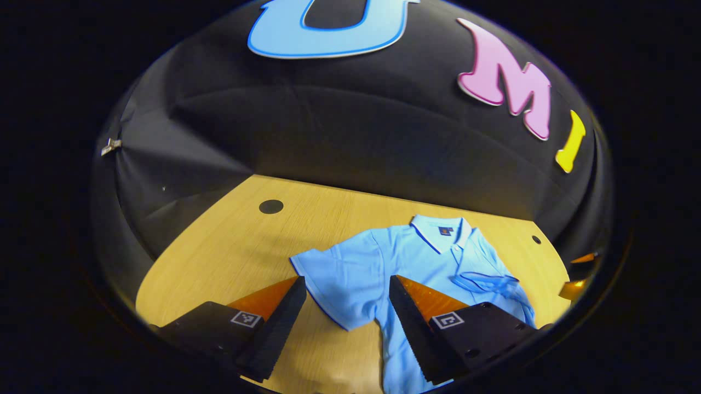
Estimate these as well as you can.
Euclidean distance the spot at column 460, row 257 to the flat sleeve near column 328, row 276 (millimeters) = 249
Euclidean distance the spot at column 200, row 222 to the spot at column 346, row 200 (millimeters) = 333
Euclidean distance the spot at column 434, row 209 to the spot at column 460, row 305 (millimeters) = 372
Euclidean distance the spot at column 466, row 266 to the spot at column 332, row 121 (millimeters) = 395
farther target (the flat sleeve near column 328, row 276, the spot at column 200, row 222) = spot at column 200, row 222
